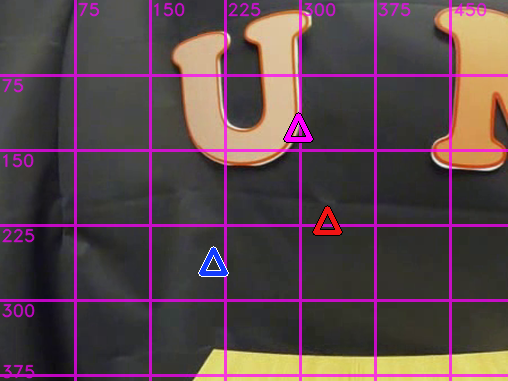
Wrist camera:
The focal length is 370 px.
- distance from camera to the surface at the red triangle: 23.5 inches
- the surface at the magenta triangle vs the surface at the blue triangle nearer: The surface at the magenta triangle
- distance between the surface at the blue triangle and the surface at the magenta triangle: 12.9 inches
